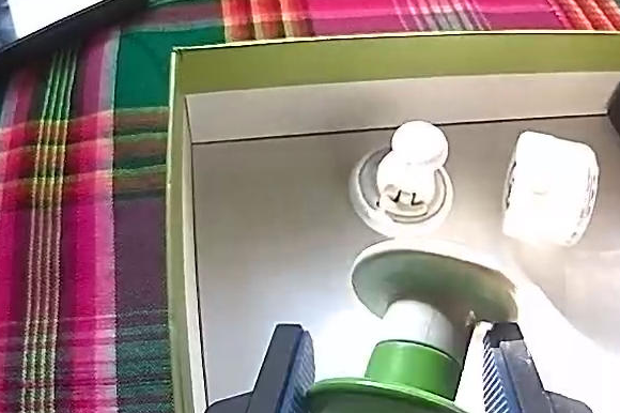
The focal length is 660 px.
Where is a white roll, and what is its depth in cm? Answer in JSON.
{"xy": [549, 187], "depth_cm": 16.0}
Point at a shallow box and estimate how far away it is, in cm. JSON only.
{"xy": [483, 66], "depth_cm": 18.1}
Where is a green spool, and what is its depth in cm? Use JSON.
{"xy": [414, 380], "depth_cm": 10.4}
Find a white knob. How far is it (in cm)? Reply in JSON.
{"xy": [403, 171], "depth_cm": 15.5}
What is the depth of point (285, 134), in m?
0.184
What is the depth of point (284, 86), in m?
0.172
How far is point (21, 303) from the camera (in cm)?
14.4
